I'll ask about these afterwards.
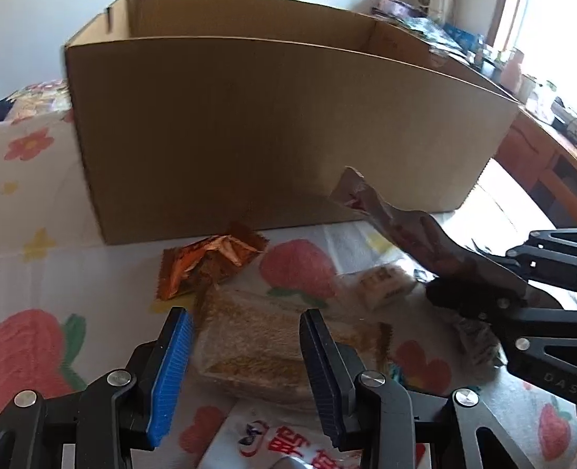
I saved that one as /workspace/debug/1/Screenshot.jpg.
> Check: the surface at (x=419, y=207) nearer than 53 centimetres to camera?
yes
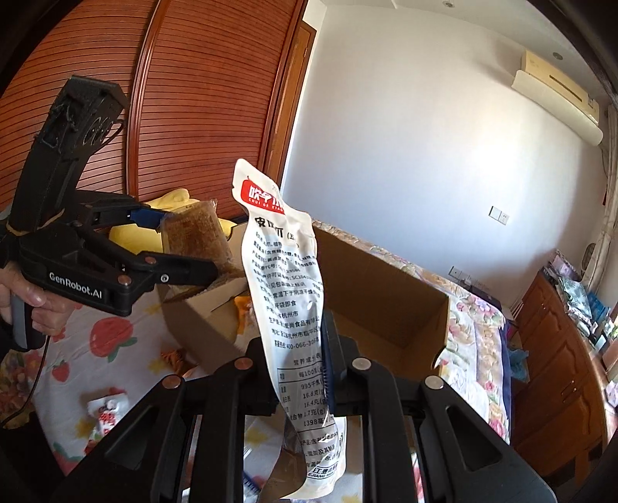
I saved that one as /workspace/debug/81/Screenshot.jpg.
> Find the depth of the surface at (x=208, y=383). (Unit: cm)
The depth at the surface at (x=208, y=383) is 7 centimetres.
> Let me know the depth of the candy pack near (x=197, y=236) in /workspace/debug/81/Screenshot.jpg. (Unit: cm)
From the look of it, the candy pack near (x=197, y=236) in /workspace/debug/81/Screenshot.jpg is 16 centimetres from the camera.
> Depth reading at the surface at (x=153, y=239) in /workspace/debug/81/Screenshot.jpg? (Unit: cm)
The camera sees the surface at (x=153, y=239) in /workspace/debug/81/Screenshot.jpg at a depth of 55 centimetres.
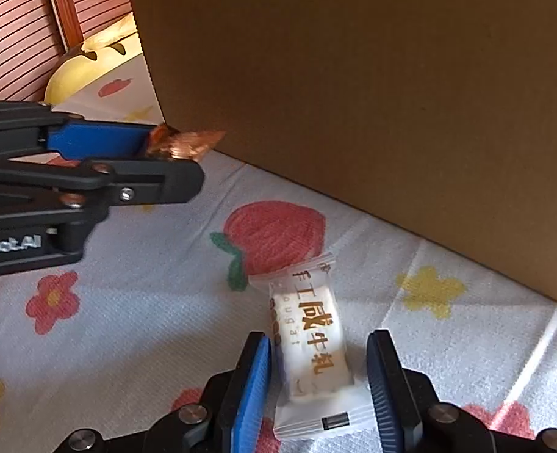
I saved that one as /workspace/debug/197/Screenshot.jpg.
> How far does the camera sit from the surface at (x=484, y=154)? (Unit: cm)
The surface at (x=484, y=154) sits 10 centimetres from the camera.
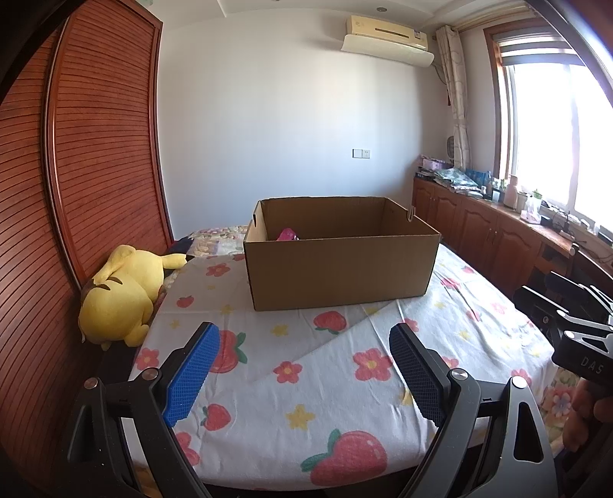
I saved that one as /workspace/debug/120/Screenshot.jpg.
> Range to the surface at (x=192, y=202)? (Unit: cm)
From the lens, the surface at (x=192, y=202) is about 186 centimetres away.
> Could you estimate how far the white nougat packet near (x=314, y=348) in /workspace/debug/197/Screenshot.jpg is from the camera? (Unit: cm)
The white nougat packet near (x=314, y=348) in /workspace/debug/197/Screenshot.jpg is at a depth of 11 centimetres.
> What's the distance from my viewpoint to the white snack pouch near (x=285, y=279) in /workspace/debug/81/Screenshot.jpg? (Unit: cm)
The depth of the white snack pouch near (x=285, y=279) in /workspace/debug/81/Screenshot.jpg is 9 centimetres.
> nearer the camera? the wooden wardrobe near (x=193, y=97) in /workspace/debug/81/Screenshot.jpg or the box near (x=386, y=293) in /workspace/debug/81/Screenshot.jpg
Measured from the camera, the closer of the wooden wardrobe near (x=193, y=97) in /workspace/debug/81/Screenshot.jpg and the box near (x=386, y=293) in /workspace/debug/81/Screenshot.jpg is the box.
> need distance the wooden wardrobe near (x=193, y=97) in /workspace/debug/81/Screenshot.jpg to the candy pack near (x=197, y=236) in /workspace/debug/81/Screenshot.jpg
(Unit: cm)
The distance from the wooden wardrobe near (x=193, y=97) in /workspace/debug/81/Screenshot.jpg to the candy pack near (x=197, y=236) in /workspace/debug/81/Screenshot.jpg is 75 centimetres.
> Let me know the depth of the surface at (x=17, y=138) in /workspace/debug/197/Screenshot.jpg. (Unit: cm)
The range from the camera to the surface at (x=17, y=138) in /workspace/debug/197/Screenshot.jpg is 13 centimetres.
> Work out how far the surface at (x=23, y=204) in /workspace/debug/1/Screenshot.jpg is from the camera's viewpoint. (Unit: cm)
Along the camera's viewing axis, the surface at (x=23, y=204) in /workspace/debug/1/Screenshot.jpg is 17 centimetres out.
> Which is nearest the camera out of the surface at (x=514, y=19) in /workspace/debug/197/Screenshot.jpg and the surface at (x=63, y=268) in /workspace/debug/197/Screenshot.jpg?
Of the surface at (x=514, y=19) in /workspace/debug/197/Screenshot.jpg and the surface at (x=63, y=268) in /workspace/debug/197/Screenshot.jpg, the lower depth value goes to the surface at (x=514, y=19) in /workspace/debug/197/Screenshot.jpg.
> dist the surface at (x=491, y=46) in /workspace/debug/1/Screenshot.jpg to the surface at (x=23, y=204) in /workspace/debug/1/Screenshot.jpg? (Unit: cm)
The surface at (x=491, y=46) in /workspace/debug/1/Screenshot.jpg and the surface at (x=23, y=204) in /workspace/debug/1/Screenshot.jpg sit about 190 centimetres from each other.
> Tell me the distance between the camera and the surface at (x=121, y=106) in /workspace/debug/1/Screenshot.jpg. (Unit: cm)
The surface at (x=121, y=106) in /workspace/debug/1/Screenshot.jpg is at a depth of 11 centimetres.
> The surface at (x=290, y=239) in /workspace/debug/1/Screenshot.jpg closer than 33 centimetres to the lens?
yes
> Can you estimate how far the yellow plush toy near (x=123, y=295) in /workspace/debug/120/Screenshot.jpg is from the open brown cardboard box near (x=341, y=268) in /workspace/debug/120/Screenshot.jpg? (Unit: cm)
The Euclidean distance from the open brown cardboard box near (x=341, y=268) in /workspace/debug/120/Screenshot.jpg to the yellow plush toy near (x=123, y=295) in /workspace/debug/120/Screenshot.jpg measures 52 centimetres.
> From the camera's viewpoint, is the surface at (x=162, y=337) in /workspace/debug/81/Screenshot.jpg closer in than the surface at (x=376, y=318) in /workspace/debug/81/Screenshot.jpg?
yes
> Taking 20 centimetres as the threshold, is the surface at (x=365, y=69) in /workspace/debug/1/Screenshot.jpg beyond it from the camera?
no
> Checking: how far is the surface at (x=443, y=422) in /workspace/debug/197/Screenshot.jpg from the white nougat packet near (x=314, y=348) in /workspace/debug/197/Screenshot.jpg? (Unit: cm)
The Euclidean distance from the surface at (x=443, y=422) in /workspace/debug/197/Screenshot.jpg to the white nougat packet near (x=314, y=348) in /workspace/debug/197/Screenshot.jpg measures 5 centimetres.
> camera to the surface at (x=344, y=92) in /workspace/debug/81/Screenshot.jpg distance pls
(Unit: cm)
The surface at (x=344, y=92) in /workspace/debug/81/Screenshot.jpg is at a depth of 150 centimetres.
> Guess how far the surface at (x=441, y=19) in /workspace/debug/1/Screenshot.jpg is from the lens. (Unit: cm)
The camera sees the surface at (x=441, y=19) in /workspace/debug/1/Screenshot.jpg at a depth of 136 centimetres.
